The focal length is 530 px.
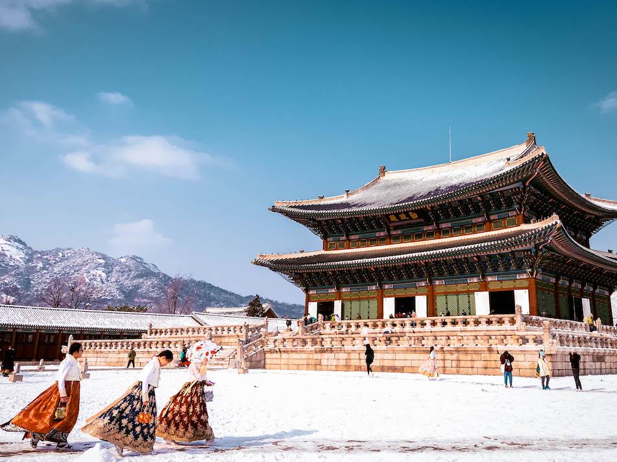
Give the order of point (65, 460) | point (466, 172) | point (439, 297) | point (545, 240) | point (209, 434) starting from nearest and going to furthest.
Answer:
point (65, 460), point (209, 434), point (545, 240), point (439, 297), point (466, 172)

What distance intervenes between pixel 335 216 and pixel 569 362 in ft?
68.6

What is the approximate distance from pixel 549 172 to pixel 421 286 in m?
10.7

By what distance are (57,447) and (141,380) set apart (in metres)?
1.67

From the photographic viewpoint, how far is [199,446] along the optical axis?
334 inches

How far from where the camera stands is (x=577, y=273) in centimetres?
3641

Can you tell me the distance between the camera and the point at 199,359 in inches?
348

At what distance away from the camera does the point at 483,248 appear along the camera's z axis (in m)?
31.6

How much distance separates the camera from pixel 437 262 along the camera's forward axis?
3477 cm

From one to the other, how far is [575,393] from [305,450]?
12.8 metres

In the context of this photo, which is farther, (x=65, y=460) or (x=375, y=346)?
(x=375, y=346)

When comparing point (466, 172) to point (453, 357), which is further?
point (466, 172)

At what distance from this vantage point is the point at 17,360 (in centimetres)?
4102

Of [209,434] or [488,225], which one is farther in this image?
[488,225]

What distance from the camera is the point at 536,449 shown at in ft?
28.2

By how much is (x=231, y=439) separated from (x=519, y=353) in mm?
16523

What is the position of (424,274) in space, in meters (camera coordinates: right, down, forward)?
(7.73, 2.90, 35.66)

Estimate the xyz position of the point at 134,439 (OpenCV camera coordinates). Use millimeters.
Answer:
(-2457, 2952, 7457)

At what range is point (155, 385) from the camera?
7685 mm

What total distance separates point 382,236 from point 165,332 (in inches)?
692

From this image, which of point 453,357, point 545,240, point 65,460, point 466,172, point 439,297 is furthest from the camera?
point 466,172

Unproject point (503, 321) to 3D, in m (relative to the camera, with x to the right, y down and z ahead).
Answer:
(9.22, 4.27, 25.38)

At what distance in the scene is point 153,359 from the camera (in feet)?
25.6
